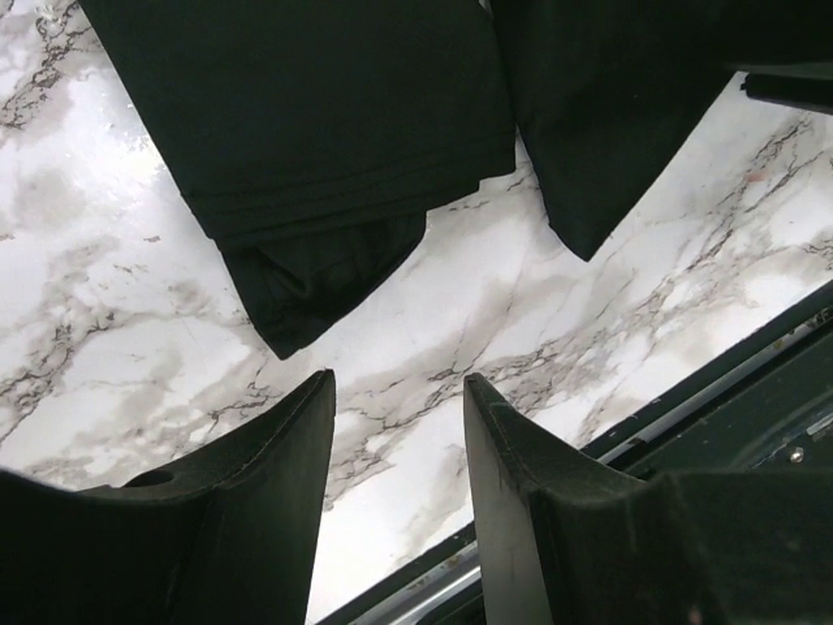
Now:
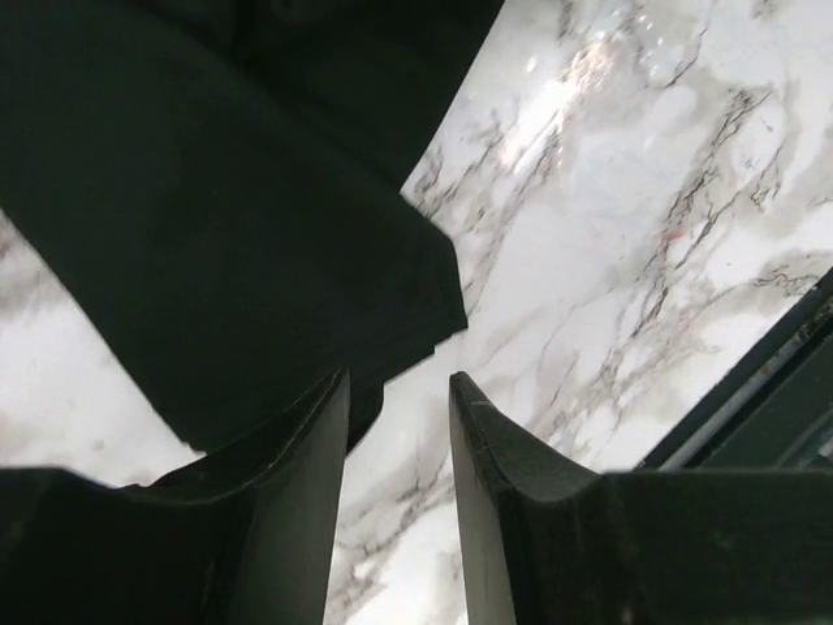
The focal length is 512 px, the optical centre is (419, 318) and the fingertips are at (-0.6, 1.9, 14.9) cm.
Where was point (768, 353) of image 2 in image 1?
[787, 328]
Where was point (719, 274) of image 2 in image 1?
[779, 229]
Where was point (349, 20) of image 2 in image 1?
out of view
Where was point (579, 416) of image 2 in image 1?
[618, 336]
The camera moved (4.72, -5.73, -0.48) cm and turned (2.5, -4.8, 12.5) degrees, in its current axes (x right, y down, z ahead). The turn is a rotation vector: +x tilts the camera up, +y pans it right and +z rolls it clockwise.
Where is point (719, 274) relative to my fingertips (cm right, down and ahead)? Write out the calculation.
Same point in image 1: (779, 229)
Lens distortion: small
Without the rotation = (779, 229) rotated by (-2.5, 4.8, -12.5) degrees = (815, 162)
Shift in y = 162 - 274 = -112 px
Pixels from centre = 162 - 318 = -156 px
Depth = (focal length * move down - pixels from centre * move ahead) / shift = (512 * (-5.73) - (-156) * (-0.48)) / (-112) = (-2933.76 - 74.88) / (-112) = -3008.64 / (-112) = 26.9 cm
Right of the camera: about 16.0 cm
Down from the camera: about -2.4 cm
Offset = (right, down, depth) - fingertips = (16.0, -2.4, 26.9) - (-0.6, 1.9, 14.9) = (16.6, -4.3, 12.0) cm
Would the fingertips close on that exact spot? no
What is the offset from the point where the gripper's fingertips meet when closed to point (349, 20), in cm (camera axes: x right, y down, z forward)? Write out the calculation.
Same point in image 1: out of view, so can't triangulate
Estimated depth: about 18.8 cm
Right of the camera: about -2.6 cm
Down from the camera: about -11.1 cm
Offset = (right, down, depth) - fingertips = (-2.6, -11.1, 18.8) - (-0.6, 1.9, 14.9) = (-2.0, -13.0, 3.9) cm
Would the fingertips close on that exact spot? no
